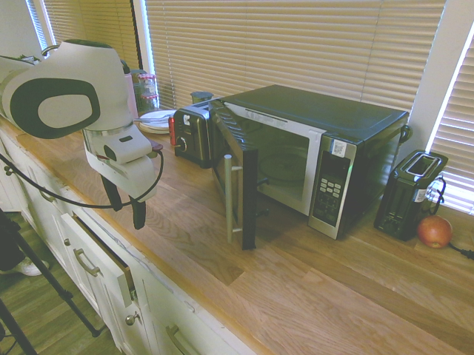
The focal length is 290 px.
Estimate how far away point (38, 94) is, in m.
0.375
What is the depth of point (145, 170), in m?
0.496
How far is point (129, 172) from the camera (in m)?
0.478
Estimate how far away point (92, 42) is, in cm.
42.5
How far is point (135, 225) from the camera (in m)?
0.588
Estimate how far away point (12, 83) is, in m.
0.382
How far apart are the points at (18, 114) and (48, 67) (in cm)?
7.5
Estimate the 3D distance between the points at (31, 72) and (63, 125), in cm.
7.7
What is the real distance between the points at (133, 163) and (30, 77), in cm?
17.9
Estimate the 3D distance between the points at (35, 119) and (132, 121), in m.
0.154
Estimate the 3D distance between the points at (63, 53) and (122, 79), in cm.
8.6
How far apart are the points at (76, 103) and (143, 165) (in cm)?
13.7
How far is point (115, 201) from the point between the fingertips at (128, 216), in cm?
4.5
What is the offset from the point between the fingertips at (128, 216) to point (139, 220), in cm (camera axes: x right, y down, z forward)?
3.7, 0.4, -3.9
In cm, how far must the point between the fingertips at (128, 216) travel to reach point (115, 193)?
5.7
